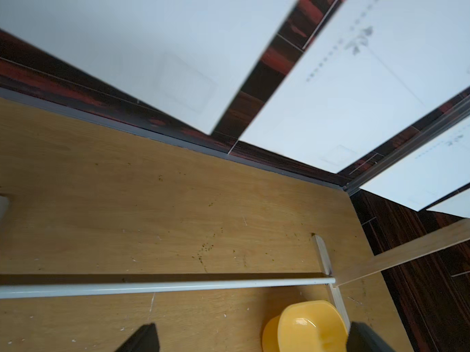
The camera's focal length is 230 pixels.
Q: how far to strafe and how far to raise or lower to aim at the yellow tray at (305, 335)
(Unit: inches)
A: right: 4.2 and down: 12.4
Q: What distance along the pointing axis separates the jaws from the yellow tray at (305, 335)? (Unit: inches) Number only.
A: 8.7
